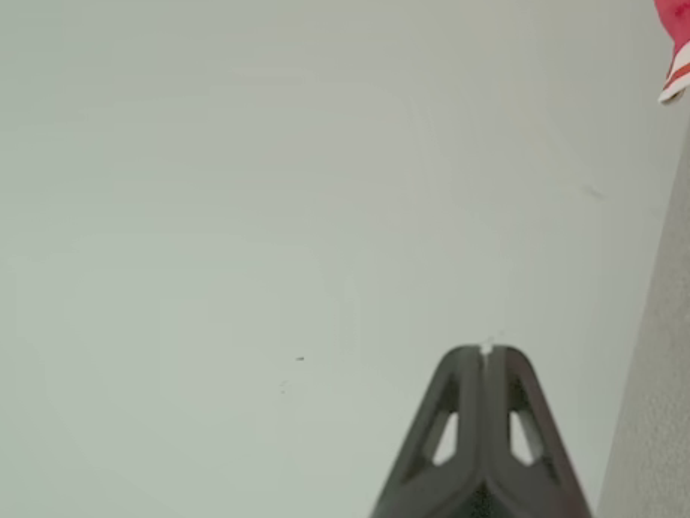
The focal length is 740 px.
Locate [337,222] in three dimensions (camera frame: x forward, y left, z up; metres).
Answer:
(0.437, 0.003, 0.021)

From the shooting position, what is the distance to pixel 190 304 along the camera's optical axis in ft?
1.53

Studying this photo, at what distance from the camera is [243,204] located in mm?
446

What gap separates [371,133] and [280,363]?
0.491 ft

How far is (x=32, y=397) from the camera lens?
49.9 centimetres

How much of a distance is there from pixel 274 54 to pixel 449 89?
0.10 m

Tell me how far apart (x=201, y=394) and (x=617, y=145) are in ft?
0.96

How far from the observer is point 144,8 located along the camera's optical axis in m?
0.43

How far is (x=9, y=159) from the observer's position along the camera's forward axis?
46.6cm

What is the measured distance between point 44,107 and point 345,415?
0.25 meters

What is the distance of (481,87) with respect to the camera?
0.40 m

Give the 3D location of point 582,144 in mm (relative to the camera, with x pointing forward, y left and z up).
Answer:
(408, -136, 65)

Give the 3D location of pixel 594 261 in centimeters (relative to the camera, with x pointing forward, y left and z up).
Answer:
(41.5, -14.5, -0.2)

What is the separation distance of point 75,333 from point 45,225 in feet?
0.22

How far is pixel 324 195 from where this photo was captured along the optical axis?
435 mm

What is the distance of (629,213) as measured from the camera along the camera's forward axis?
1.351 feet

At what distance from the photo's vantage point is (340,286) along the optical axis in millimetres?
446

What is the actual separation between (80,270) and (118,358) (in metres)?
0.06
